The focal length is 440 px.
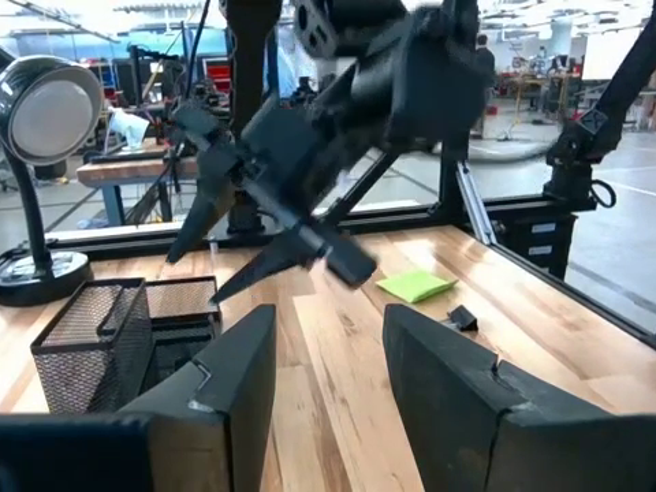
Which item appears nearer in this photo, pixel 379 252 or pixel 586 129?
pixel 379 252

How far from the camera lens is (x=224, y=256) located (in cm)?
70.3

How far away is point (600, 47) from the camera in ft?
15.015

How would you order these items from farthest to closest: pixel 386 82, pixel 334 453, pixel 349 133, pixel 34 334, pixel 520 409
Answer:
pixel 34 334 > pixel 334 453 > pixel 349 133 > pixel 386 82 > pixel 520 409

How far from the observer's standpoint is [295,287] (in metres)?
0.595

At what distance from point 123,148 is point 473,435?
2.389 m

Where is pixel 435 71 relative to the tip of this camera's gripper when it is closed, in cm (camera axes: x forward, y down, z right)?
(14.3, -11.8, 5.7)

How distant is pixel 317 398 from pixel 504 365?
1.083 feet

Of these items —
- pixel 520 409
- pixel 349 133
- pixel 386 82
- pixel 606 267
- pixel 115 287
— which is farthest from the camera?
pixel 606 267

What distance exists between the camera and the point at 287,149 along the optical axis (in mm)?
307

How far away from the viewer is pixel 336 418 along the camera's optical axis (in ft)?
1.180

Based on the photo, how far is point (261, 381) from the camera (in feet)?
0.263

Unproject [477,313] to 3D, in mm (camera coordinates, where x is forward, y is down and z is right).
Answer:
(514, 77, 169)

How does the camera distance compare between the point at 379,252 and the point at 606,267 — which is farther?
the point at 606,267

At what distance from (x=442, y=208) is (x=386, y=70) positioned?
0.568m

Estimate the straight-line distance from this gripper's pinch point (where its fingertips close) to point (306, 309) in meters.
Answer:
0.430

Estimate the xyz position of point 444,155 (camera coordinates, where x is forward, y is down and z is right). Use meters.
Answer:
(0.784, -0.158, 0.201)

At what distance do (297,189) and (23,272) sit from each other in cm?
50.0

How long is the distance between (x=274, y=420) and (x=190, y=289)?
0.198 meters

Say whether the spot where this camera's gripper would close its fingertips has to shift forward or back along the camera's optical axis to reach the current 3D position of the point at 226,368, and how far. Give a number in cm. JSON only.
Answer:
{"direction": "back", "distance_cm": 4.1}

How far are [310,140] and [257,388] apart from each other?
0.247 m

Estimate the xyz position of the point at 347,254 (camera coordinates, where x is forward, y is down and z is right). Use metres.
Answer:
(0.318, 0.006, 0.013)

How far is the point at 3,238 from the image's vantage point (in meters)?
3.410

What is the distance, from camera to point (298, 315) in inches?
20.49

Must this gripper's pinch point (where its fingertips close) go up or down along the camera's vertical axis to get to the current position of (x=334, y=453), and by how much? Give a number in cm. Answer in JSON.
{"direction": "down", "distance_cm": 13.3}

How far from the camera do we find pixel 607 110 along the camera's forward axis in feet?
2.518

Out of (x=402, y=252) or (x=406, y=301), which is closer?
(x=406, y=301)
